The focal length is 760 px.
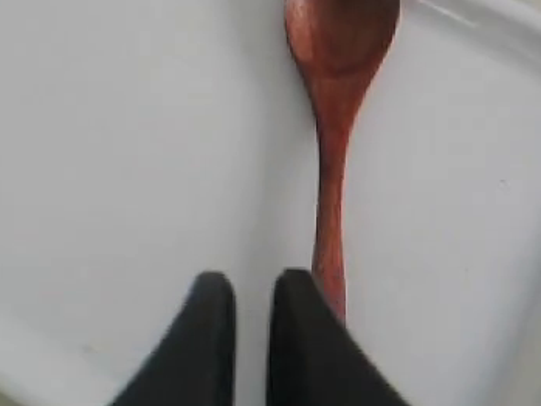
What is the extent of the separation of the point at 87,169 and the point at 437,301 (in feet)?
0.423

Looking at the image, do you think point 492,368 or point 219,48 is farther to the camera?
point 219,48

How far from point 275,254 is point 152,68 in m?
0.082

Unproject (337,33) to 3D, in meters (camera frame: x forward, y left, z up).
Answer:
(0.266, -0.024, 0.060)

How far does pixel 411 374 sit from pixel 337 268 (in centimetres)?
4.0

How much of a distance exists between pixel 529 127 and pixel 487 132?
0.014 m

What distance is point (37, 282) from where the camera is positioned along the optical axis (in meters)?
0.266

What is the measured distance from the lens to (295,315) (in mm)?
102

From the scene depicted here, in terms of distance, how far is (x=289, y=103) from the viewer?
273 millimetres

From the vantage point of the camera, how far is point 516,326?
10.07 inches

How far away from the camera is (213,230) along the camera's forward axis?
266mm

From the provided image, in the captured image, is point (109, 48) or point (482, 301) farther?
point (109, 48)

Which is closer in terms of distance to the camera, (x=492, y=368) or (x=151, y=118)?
(x=492, y=368)

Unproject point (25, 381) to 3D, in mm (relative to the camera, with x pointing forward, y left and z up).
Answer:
(255, 79, -57)

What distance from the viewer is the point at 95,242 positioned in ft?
0.878

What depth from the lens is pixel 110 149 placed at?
273 mm

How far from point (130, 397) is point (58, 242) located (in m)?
0.194

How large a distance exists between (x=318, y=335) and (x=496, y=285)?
0.176 m

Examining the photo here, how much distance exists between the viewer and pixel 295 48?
10.42 inches

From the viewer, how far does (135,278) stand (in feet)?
0.868

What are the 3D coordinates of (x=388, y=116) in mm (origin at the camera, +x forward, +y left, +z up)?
(270, -42, 31)
